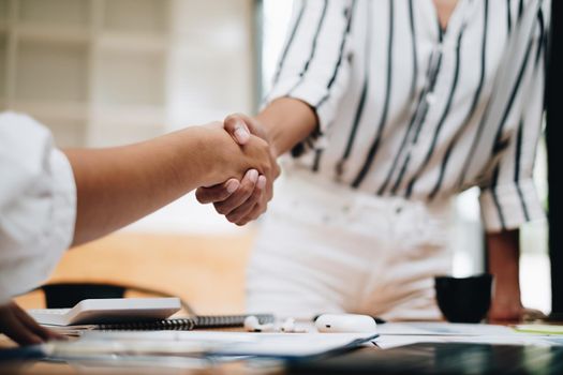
Q: Do you know how wide the black mug is (mm)?
A: 70
Q: how far away is the white paper sheet at x=210, y=344 from the camera in this shot
Use mm.
A: 834
Q: Determine the length of the white paper sheet at x=210, y=344. Use mm.
A: 257
Q: In this picture, how far from the camera is the black mug (mm)?
A: 1298
